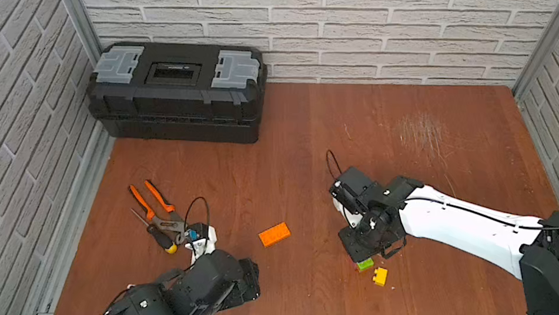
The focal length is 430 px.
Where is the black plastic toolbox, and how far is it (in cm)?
(180, 91), 98.4 cm
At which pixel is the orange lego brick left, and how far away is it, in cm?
(280, 231), 94.7 cm
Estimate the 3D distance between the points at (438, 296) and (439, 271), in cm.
5.5
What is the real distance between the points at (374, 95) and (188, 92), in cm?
53.2
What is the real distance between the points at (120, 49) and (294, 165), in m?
0.525
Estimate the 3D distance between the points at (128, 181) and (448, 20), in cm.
90.1
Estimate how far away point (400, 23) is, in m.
1.103
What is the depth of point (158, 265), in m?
0.911
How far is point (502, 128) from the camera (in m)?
1.155
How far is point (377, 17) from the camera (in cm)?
109.0
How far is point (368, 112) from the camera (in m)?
1.182
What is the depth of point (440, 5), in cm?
106.3
